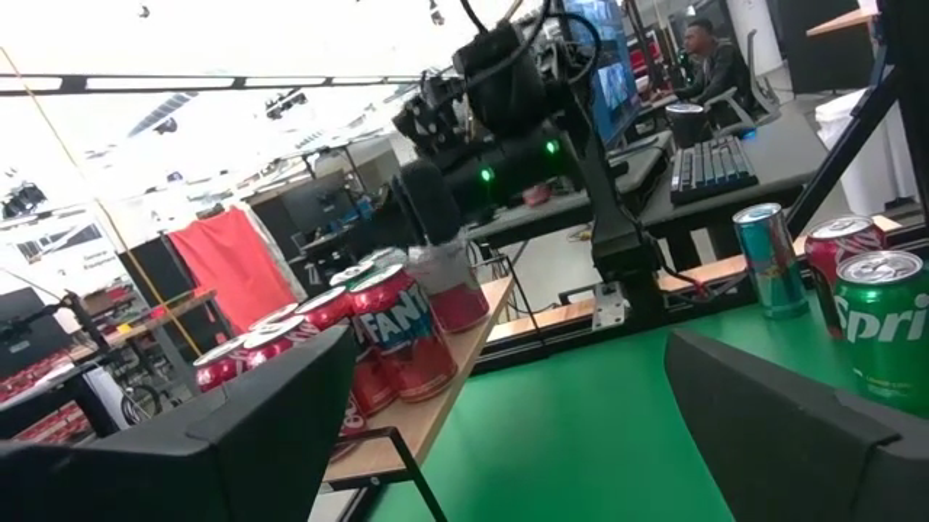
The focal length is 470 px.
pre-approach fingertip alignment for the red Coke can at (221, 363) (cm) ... left 22 and down 16
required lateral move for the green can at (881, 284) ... right
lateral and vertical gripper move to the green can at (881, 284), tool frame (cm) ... right 31 and down 8
